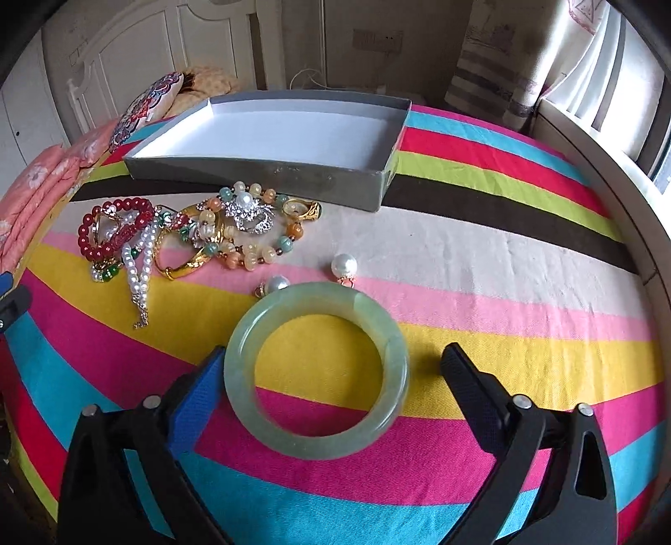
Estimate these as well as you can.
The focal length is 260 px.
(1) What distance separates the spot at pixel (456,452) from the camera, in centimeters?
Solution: Around 8.8 centimetres
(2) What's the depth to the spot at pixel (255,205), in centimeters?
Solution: Around 16.4 centimetres
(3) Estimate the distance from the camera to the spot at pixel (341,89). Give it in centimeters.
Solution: Around 74.5 centimetres
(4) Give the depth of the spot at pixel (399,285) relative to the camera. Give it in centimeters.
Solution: Around 13.8 centimetres
